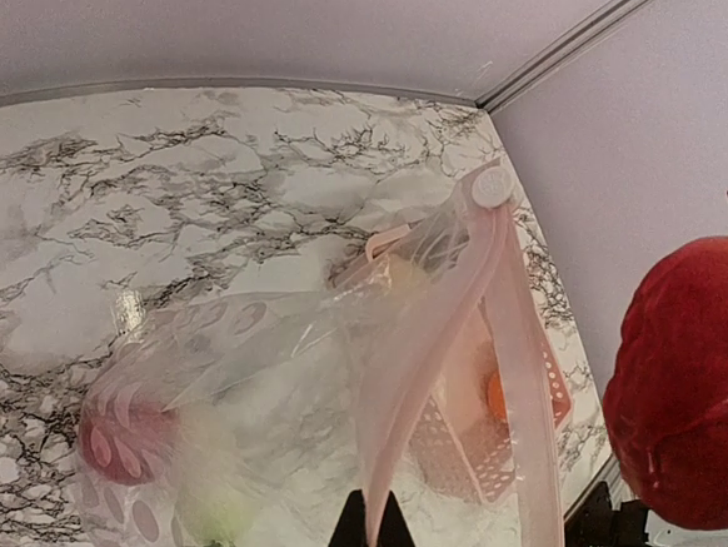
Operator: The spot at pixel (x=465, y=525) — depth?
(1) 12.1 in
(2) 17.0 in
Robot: 2
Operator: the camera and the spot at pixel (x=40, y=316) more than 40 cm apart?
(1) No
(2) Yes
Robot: 1
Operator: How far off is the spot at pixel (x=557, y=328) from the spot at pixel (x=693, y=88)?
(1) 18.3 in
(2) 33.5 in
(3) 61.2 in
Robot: 1
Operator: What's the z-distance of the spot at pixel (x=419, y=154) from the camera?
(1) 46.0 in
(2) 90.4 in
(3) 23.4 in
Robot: 3
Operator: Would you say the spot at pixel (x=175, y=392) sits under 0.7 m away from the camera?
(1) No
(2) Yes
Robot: 2
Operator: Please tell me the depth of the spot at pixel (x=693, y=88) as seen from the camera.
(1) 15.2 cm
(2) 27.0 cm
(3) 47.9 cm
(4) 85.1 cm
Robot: 3
